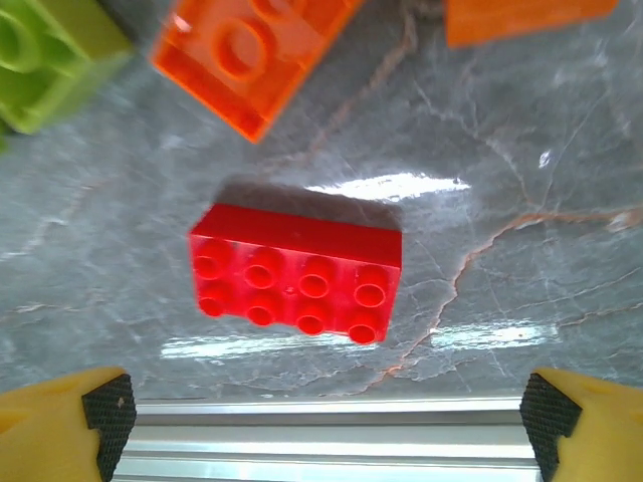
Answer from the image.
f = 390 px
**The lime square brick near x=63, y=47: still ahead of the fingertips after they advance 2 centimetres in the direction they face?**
yep

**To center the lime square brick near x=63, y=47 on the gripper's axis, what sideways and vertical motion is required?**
6.1 centimetres left / 7.3 centimetres up

